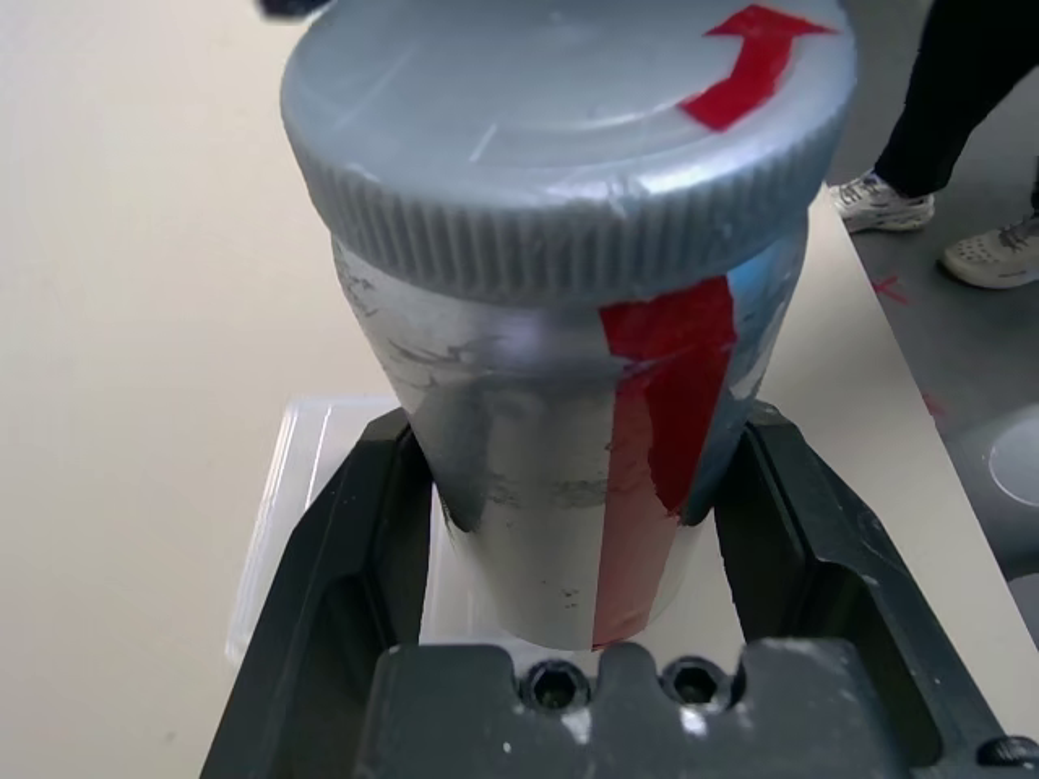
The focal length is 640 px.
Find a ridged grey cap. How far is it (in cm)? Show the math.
Position in the image: (499, 150)
Edges: (296, 152), (830, 152)
Apparent span = 830 - 296 = 534 px
Physical span ~ 4.8 cm
Distance from the camera = focal length * physical span / apparent span = 640 * 4.8 / 534 = 5.8 cm
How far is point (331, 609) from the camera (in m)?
0.084
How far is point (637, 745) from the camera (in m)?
0.059
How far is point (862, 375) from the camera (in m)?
0.290
